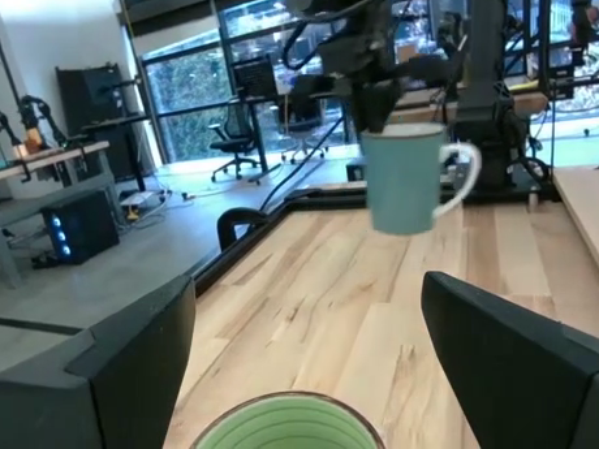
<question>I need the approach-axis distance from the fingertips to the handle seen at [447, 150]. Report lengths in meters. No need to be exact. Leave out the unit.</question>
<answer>0.38</answer>
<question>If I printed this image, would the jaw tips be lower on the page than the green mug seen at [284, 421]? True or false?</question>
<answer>False.</answer>
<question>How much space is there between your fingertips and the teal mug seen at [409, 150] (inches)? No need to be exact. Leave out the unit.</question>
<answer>15</answer>
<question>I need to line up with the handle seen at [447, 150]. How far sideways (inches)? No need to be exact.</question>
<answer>right: 8</answer>
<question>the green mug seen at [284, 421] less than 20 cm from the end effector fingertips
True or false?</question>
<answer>True.</answer>
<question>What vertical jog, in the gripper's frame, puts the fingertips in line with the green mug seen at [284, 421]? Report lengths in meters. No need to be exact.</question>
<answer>down: 0.11</answer>
